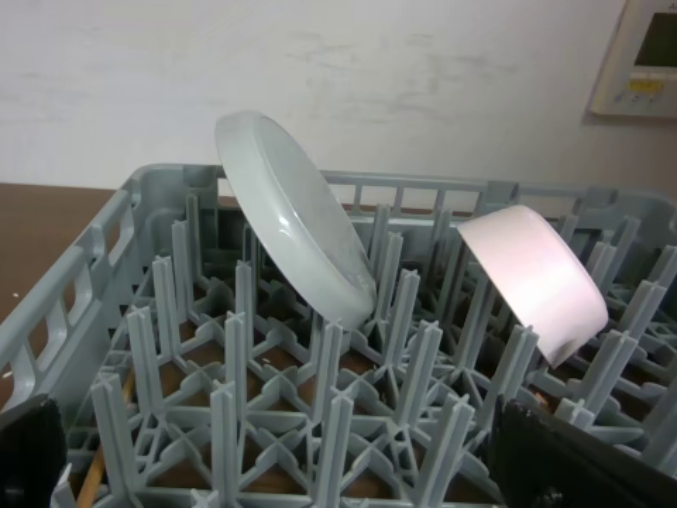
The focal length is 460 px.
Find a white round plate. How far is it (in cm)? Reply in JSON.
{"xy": [294, 212], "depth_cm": 26.5}
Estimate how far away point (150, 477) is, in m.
0.248
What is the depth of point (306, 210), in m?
0.287
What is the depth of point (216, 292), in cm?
39.5
